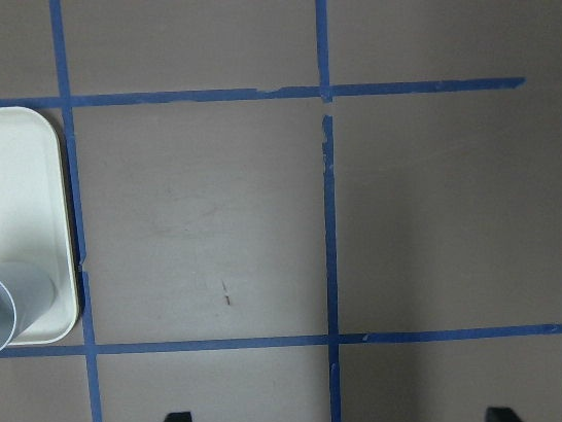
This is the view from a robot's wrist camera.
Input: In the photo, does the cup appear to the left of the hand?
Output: yes
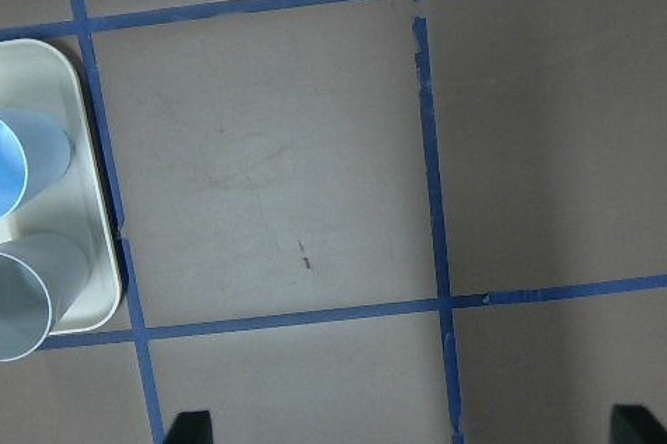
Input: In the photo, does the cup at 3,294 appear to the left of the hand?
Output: yes
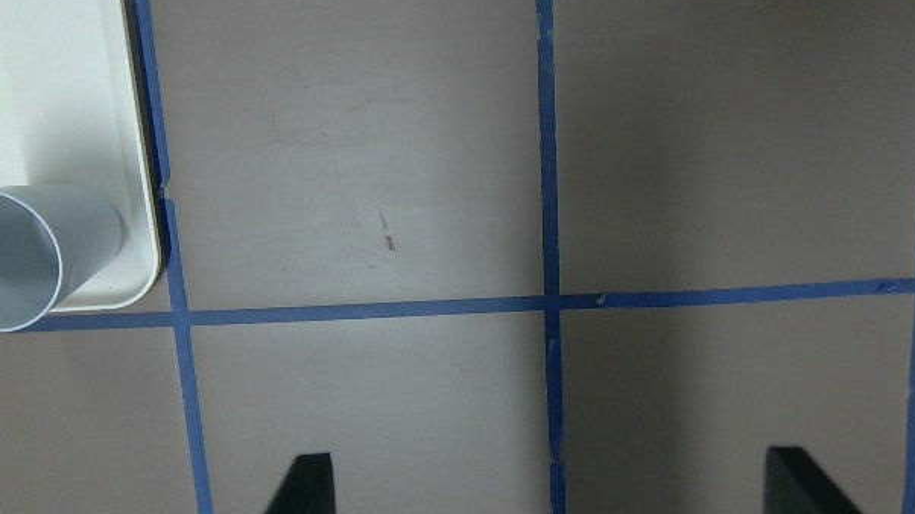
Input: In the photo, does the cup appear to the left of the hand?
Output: yes
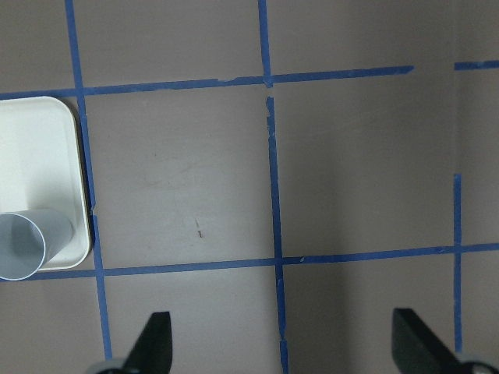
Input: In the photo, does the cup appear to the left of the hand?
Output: yes
